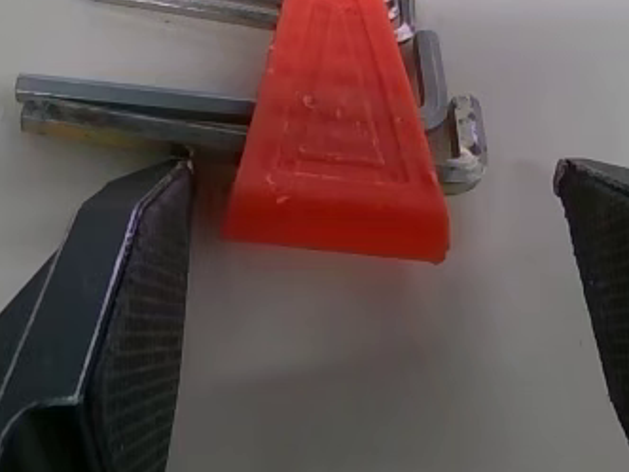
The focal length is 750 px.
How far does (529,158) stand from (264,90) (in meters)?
0.048

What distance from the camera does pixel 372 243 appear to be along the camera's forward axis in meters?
0.095

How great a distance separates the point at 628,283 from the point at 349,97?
0.137 feet

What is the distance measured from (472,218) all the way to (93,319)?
7.0 centimetres

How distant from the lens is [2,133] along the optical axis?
0.353 feet

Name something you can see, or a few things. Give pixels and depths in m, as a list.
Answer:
- hex key holder (338, 124): 0.099 m

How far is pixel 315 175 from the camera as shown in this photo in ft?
0.311

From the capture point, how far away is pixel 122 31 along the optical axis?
11.9 centimetres

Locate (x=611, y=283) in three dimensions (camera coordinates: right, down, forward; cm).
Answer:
(3.5, 0.5, 9.1)

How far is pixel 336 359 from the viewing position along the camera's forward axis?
10.5cm

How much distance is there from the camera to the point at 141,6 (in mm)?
122

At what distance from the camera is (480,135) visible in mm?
121

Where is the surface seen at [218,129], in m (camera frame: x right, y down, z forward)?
(-0.014, -0.016, 0.112)

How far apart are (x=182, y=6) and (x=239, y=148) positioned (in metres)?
0.029

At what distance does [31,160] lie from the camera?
0.352 ft
